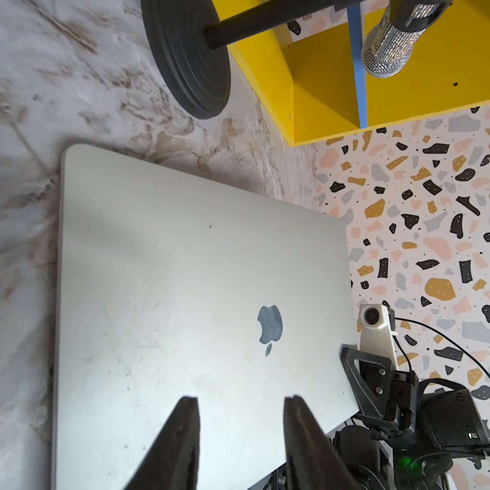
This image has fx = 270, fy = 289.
[request] Please report the distance between the fingertips and the grey apple logo at [270, 324]. A rough figure will do.
[reply] Close to 6 inches.
